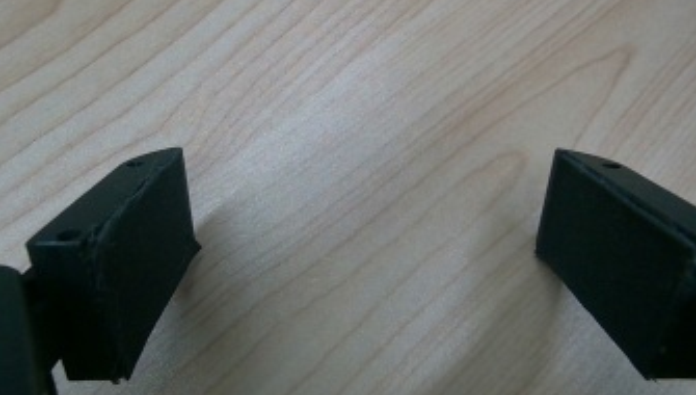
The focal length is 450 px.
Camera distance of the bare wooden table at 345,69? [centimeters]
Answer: 12.4 cm
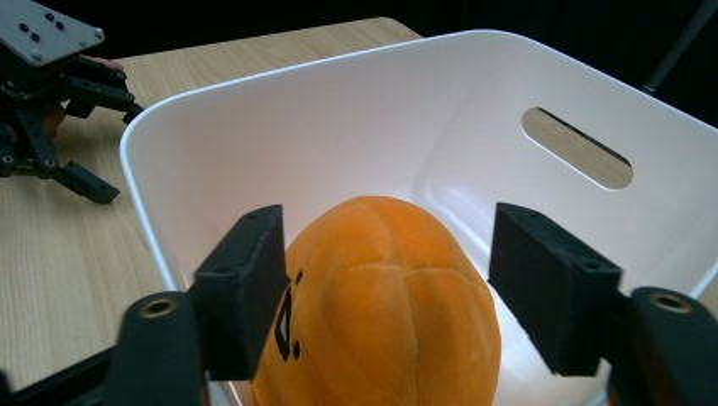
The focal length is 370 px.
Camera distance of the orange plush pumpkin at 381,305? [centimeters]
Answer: 10.6 cm
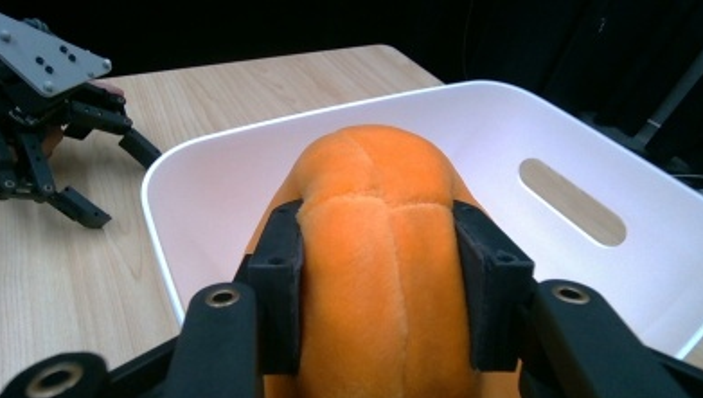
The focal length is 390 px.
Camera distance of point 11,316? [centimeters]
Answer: 25.2 cm
